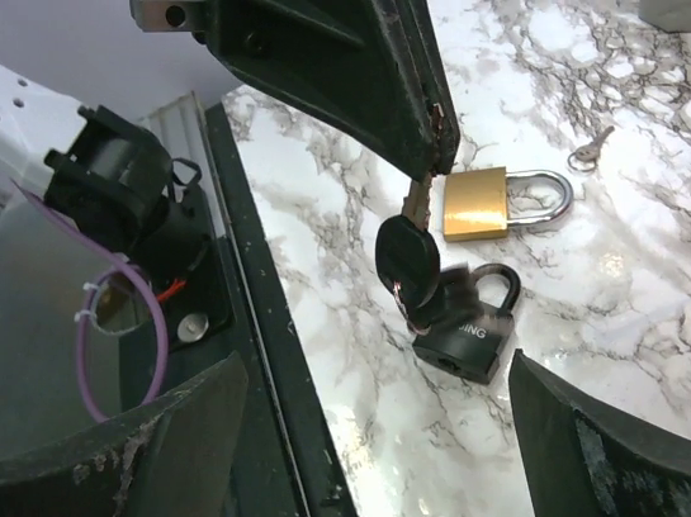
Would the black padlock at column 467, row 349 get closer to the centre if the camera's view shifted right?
yes
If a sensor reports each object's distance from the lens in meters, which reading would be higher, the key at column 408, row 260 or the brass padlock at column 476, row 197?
the brass padlock
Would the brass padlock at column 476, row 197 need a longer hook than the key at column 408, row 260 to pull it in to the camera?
yes
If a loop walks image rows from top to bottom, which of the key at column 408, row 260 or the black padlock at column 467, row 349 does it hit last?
the black padlock
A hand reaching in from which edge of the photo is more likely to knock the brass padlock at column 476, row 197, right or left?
right
